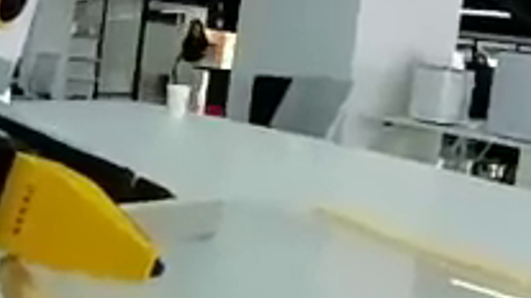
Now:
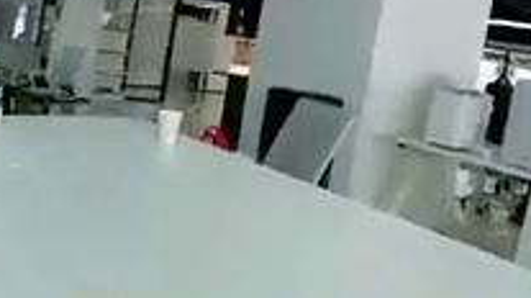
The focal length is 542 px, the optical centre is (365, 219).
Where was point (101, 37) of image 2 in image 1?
[72, 44]
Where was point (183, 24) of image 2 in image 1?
[151, 29]
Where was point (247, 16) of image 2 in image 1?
[226, 10]
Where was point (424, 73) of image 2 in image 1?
[405, 55]
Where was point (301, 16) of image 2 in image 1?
[281, 6]
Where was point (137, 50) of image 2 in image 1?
[107, 56]
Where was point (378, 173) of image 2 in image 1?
hidden
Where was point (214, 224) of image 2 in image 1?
[258, 163]
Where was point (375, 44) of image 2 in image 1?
[357, 29]
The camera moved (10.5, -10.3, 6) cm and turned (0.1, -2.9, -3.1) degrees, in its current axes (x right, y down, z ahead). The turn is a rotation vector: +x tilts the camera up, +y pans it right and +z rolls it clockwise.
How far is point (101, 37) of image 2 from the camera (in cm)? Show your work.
In image 1: (72, 44)
Lens distortion: too large to triangulate
Depth by eye ≈ 650.1 cm
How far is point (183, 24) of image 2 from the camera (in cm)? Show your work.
In image 1: (151, 29)
Lens distortion: too large to triangulate
Depth by eye ≈ 637.1 cm
